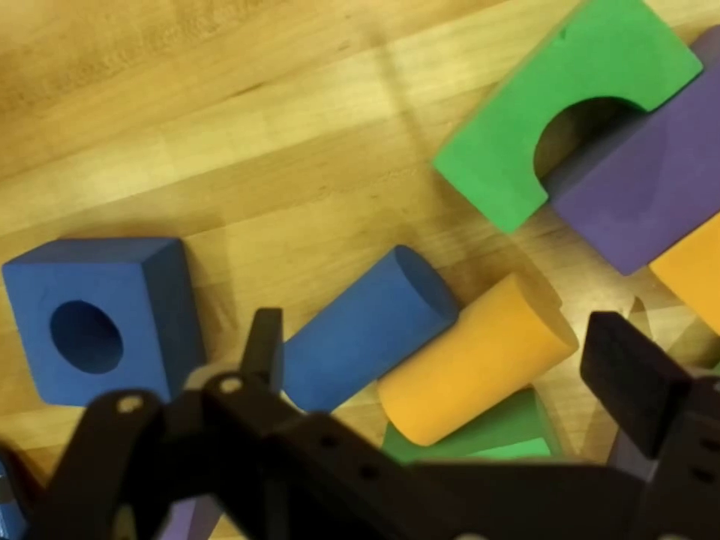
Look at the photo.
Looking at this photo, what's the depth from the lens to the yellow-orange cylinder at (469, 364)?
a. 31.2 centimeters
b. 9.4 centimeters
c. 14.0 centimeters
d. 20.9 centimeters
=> d.
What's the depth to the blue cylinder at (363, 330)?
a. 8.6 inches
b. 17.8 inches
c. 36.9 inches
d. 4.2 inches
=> a.
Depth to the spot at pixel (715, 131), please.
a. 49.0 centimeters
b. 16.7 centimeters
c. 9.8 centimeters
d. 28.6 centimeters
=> b.
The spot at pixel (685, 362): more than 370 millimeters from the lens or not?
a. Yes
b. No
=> b.
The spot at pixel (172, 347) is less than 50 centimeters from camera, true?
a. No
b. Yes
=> b.
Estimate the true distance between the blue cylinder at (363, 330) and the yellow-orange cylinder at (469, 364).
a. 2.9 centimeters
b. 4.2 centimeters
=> b.
